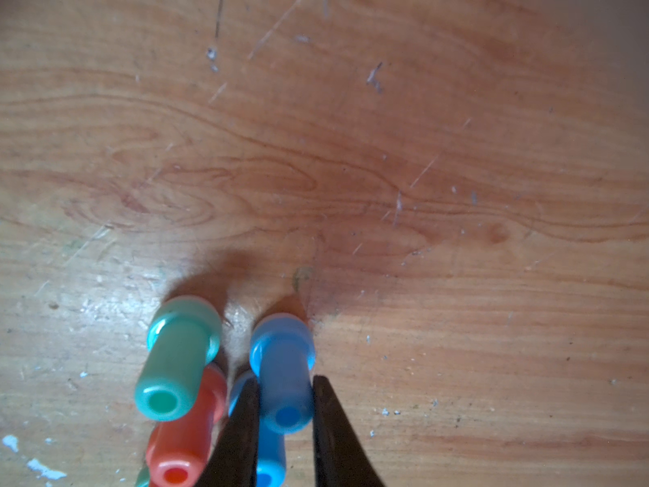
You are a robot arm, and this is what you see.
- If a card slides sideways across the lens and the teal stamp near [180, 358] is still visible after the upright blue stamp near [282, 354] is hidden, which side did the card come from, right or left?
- Right.
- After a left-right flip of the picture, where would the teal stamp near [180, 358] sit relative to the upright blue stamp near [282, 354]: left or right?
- Right.
